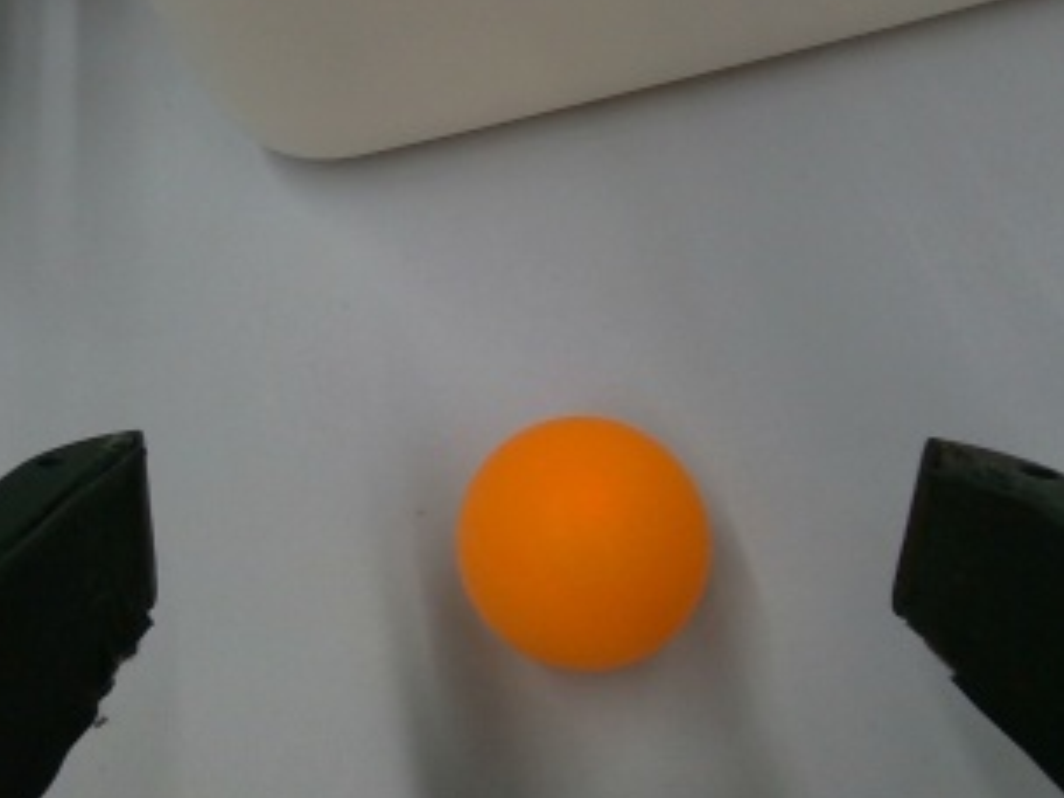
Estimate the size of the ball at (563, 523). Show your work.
Real size ≈ 3.8 cm
Edge pixels: (492, 452), (673, 633)
Size in pixels = √((673 - 492)² + (633 - 452)²) = 256 px
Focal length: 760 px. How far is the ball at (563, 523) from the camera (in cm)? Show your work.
Distance from the camera = focal length · real size / size in pixels = 760 · 3.8 / 256 = 11.3 cm
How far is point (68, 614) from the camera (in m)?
0.07
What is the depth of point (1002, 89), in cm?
17.9
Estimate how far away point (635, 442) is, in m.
0.12
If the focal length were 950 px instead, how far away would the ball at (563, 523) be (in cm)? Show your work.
Distance from the camera = focal length · real size / size in pixels = 950 · 3.8 / 256 = 14.1 cm
